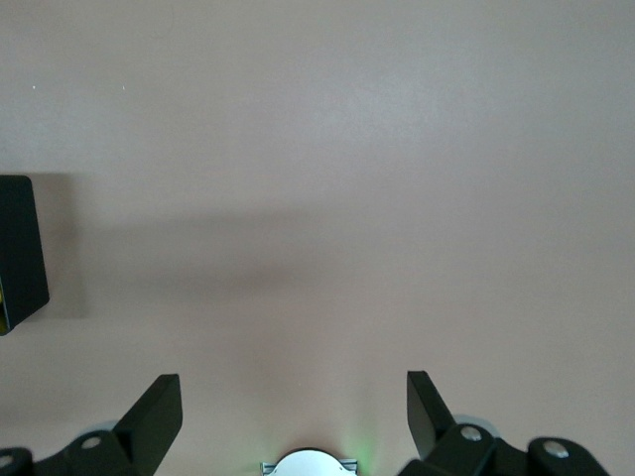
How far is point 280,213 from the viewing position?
0.632m

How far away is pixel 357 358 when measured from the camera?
2.270 feet

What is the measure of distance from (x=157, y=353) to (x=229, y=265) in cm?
22.1

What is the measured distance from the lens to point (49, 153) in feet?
2.008

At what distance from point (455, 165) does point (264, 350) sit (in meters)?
0.456

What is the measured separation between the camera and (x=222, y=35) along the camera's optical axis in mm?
570

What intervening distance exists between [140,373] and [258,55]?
23.32 inches

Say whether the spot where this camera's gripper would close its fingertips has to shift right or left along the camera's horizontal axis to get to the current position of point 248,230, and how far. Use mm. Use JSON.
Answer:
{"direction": "left", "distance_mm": 108}

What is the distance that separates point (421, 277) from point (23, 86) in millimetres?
703

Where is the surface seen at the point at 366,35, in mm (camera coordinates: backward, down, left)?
(-568, -304, -69)

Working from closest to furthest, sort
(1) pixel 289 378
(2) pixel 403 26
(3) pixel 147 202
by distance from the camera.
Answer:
(2) pixel 403 26 → (3) pixel 147 202 → (1) pixel 289 378

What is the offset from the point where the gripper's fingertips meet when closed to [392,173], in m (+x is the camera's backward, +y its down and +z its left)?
(-0.451, -0.166, -0.127)

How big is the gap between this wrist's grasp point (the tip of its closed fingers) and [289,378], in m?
0.575

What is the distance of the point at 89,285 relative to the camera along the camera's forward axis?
0.665 meters

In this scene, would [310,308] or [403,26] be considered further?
[310,308]

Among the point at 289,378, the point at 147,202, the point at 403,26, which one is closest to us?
the point at 403,26

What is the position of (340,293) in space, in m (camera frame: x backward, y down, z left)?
(-0.663, 0.092, -0.036)

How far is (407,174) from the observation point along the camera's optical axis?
24.21 inches

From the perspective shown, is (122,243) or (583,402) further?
(583,402)

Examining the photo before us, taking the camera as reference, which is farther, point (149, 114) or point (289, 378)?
point (289, 378)

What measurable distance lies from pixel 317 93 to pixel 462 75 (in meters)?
0.223

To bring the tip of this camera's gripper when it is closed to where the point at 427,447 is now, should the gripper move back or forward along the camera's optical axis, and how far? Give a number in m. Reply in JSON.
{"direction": "back", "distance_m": 0.041}

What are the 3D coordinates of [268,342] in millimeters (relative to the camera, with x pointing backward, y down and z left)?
(-687, 185, 92)

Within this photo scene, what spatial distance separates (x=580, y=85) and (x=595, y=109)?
45mm

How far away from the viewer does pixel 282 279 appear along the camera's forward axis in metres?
0.659

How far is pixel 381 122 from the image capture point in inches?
23.49

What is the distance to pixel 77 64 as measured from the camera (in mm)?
581
